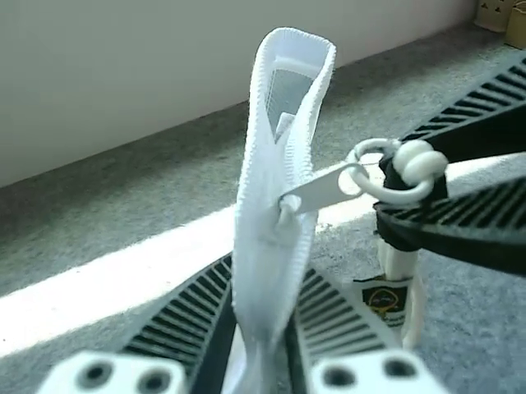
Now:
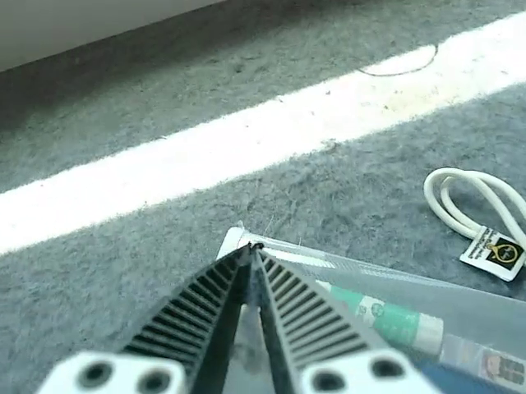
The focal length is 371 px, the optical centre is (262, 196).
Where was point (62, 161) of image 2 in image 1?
[96, 249]
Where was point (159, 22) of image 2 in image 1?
[176, 127]
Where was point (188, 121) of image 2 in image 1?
[203, 209]
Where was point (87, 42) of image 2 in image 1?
[115, 146]
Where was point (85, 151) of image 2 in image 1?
[115, 240]
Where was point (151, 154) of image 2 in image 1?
[172, 240]
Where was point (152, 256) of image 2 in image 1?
hidden
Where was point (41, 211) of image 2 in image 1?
[78, 295]
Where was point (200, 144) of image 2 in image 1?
[214, 230]
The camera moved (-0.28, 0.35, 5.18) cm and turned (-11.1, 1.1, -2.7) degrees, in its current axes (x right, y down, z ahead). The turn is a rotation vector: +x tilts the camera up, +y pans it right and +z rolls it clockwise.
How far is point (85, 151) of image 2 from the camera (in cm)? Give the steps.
In image 1: (115, 240)
Lens distortion: small
Without the rotation = (115, 240) rotated by (11.1, -1.1, 2.7) degrees = (107, 161)
Disparity in x = 107 − 85 = 22 px
Pixels from centre = 107 − 262 = -155 px
Depth = (focal length × move right − pixels from centre × move ahead) / disparity = (371 × (-0.28) − (-155) × 5.18) / 22 = (-103.88 − (-802.9)) / 22 = 699.02 / 22 = 31.8 cm
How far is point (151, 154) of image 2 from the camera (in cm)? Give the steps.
In image 1: (172, 240)
Lens distortion: small
Without the rotation = (172, 240) rotated by (11.1, -1.1, 2.7) degrees = (164, 163)
Disparity in x = 164 − 151 = 13 px
Pixels from centre = 164 − 262 = -98 px
Depth = (focal length × move right − pixels from centre × move ahead) / disparity = (371 × (-0.28) − (-98) × 5.18) / 13 = (-103.88 − (-507.64)) / 13 = 403.76 / 13 = 31.1 cm
